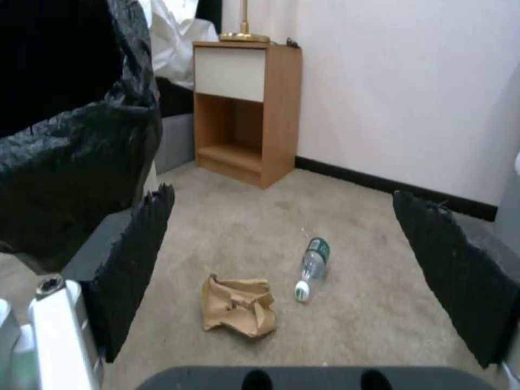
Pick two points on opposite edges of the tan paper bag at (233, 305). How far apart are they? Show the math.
Actual span ~ 14.7 cm
Edges: (201, 302), (270, 309)
Span in pixels = sqrt((270 - 201)**2 + (309 - 302)**2) = 69 px
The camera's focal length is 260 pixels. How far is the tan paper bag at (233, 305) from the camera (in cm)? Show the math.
Distance from the camera = focal length * actual span / span in pixels = 260 * 14.7 / 69 = 55.4 cm
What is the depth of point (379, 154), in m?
1.154
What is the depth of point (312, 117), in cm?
128.7
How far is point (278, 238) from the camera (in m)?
0.835
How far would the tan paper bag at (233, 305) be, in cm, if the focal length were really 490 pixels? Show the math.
Distance from the camera = focal length * actual span / span in pixels = 490 * 14.7 / 69 = 104.4 cm
